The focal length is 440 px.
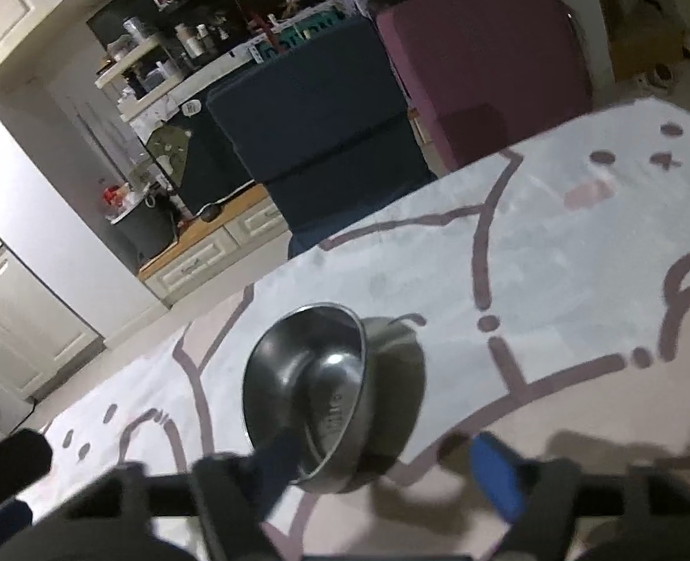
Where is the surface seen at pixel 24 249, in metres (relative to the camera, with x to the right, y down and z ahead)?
(-1.572, -0.210, 1.722)

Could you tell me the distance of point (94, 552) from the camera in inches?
1.93

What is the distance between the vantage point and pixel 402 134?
38.46 inches

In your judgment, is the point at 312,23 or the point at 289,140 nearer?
the point at 289,140

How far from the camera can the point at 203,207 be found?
197.5 centimetres

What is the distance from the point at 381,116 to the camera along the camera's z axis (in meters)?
0.940

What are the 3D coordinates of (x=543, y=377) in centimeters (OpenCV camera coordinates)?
(11.1, 5.2, 22.3)

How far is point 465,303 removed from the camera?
11.31 inches

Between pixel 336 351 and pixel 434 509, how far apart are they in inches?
4.73

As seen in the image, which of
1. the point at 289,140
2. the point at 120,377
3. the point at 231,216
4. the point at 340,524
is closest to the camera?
the point at 340,524

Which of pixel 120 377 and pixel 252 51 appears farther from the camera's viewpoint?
pixel 252 51

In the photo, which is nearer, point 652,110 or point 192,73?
point 652,110

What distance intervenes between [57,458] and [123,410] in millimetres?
134

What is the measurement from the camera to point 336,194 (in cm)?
105.5

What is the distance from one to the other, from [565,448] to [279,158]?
90.2cm

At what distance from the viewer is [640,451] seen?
0.167 meters

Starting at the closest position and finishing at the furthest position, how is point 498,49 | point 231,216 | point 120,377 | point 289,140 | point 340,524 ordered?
1. point 340,524
2. point 120,377
3. point 289,140
4. point 498,49
5. point 231,216

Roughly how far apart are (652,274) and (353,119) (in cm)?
80.8

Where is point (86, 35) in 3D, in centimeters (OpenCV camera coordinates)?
(-130.0, -125.7, 164.4)

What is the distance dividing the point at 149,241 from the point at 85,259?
0.342m

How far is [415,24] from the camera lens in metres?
1.384

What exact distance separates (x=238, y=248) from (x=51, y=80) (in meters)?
1.415

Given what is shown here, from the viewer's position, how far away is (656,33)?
1.678 metres
